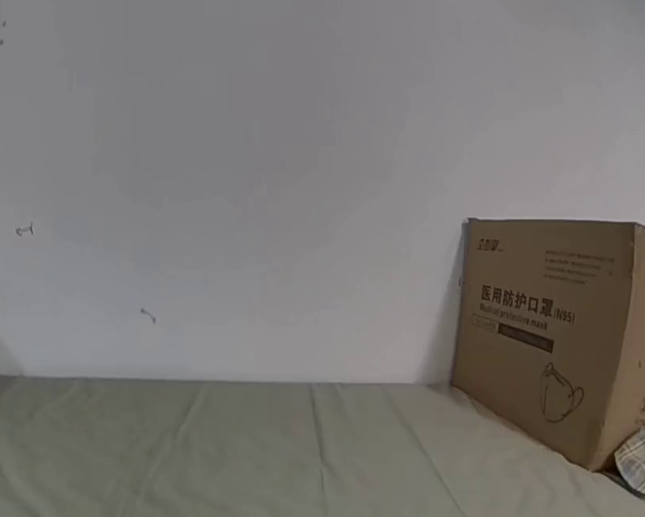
The camera depth at the spot at (103, 251) is 41 in.
Measured from the camera, the closer of the spot at (421, 119) and the spot at (193, 379) is the spot at (193, 379).
Looking at the spot at (275, 462) and the spot at (263, 327), what sits nearer the lens is the spot at (275, 462).
In this image, the depth of the spot at (233, 131) is roughly 45 in.
The z-distance from the camera to the spot at (326, 115) is 48 in.
